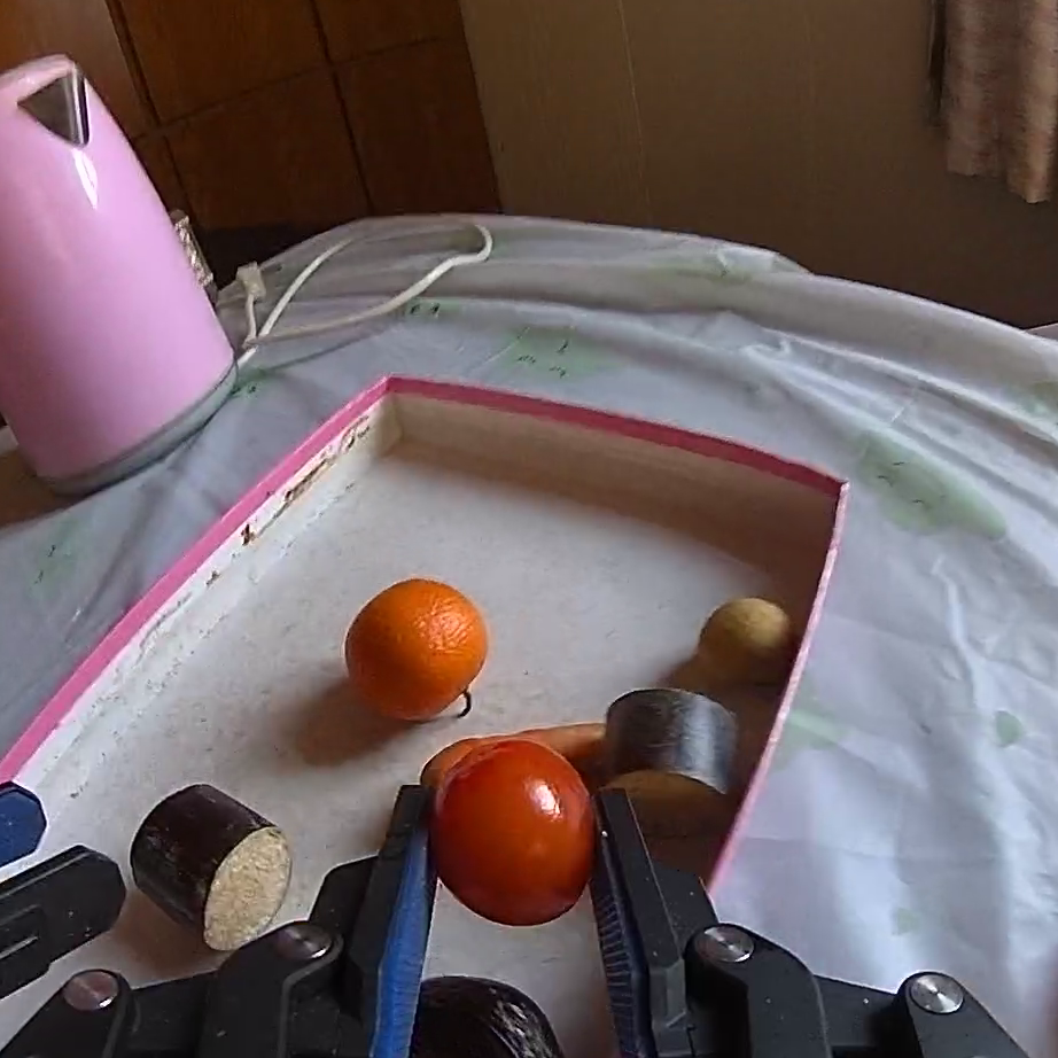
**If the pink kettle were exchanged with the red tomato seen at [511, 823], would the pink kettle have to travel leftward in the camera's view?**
No

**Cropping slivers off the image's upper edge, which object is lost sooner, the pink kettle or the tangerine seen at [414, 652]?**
The pink kettle

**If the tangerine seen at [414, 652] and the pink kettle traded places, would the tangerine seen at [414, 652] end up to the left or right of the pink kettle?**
Left

